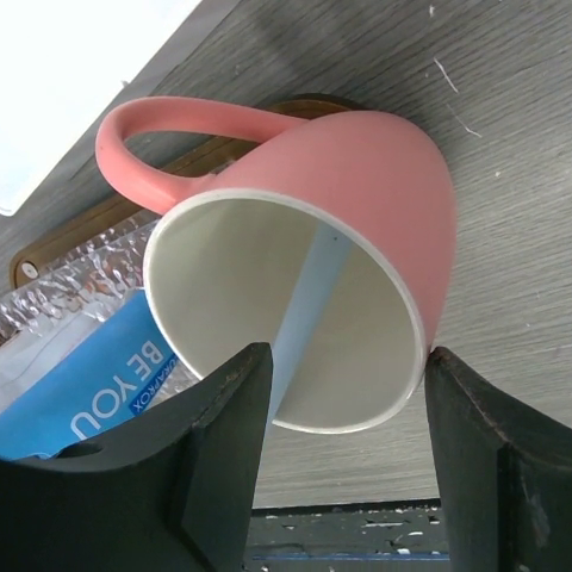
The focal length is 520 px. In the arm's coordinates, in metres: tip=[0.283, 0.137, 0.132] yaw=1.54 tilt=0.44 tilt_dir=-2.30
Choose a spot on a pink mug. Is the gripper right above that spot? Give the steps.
Pink mug: pixel (344, 169)
Where the gripper would land: (435, 194)
Error right in the image ≈ -0.006 m
Error up in the image ≈ 0.049 m
Image right, in the arm's axes = (cos(yaw), sin(yaw)) = (cos(1.54), sin(1.54)) = (0.031, 1.000)
Image up, in the arm's axes = (-sin(yaw), cos(yaw)) = (-1.000, 0.031)
Move = error right × image right + error up × image up = -0.006 × (0.031, 1.000) + 0.049 × (-1.000, 0.031) = (-0.049, -0.004) m
New position = tip + move = (0.283, 0.137) + (-0.049, -0.004) = (0.234, 0.133) m
Length of the move = √((-0.049)² + (-0.004)²) = 0.049 m
Lined up (within 0.02 m)? 0.049 ≥ 0.02, so no
